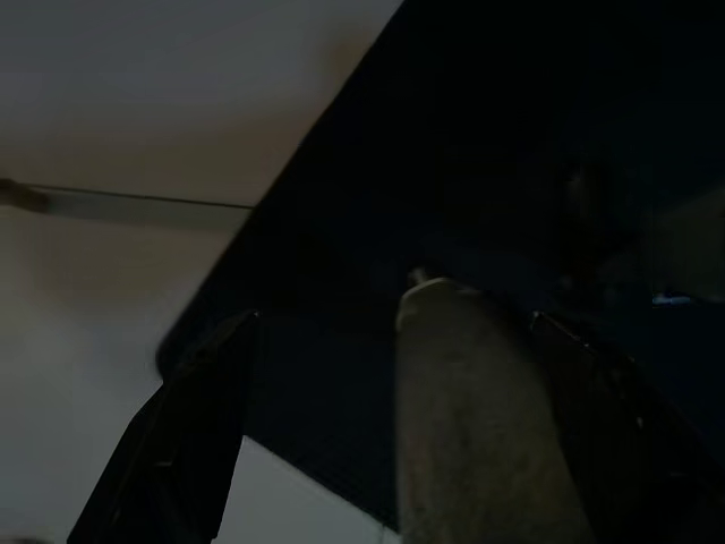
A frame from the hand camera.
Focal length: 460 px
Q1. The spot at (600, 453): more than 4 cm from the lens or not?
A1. Yep

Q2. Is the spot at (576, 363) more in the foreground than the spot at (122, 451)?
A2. Nope

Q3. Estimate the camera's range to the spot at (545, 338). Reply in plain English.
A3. Approximately 10.3 cm.

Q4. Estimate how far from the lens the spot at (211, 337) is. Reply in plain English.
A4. I'd say 9.4 cm.

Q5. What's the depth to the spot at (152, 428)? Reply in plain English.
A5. That's 6.9 cm.

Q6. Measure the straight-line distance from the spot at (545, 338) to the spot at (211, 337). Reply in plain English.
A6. Somewhere around 7.2 cm.

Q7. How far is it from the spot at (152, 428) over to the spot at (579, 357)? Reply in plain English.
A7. About 7.6 cm.

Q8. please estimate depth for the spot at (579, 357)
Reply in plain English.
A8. 8.8 cm.

